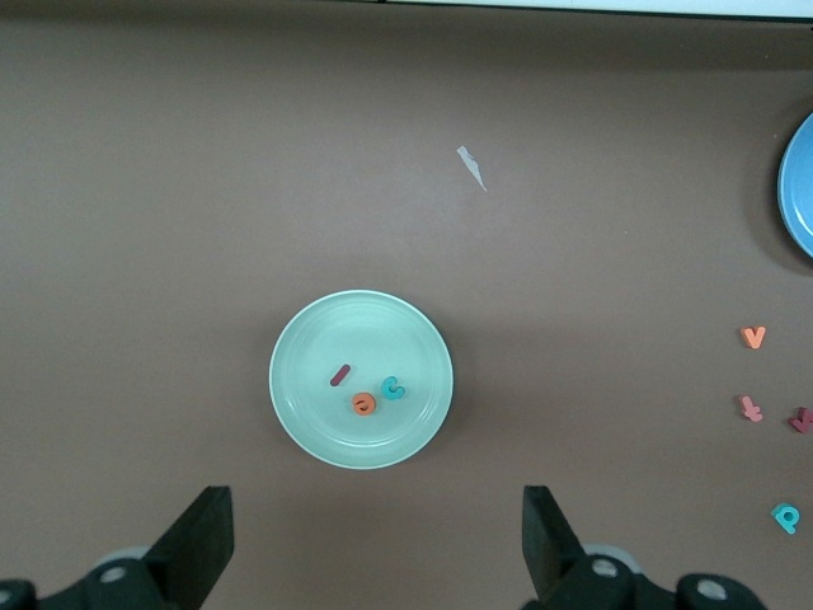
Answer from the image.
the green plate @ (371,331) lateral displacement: left 3.3 cm
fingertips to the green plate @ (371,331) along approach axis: 38.0 cm
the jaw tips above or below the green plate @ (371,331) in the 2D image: below
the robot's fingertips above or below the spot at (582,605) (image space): above
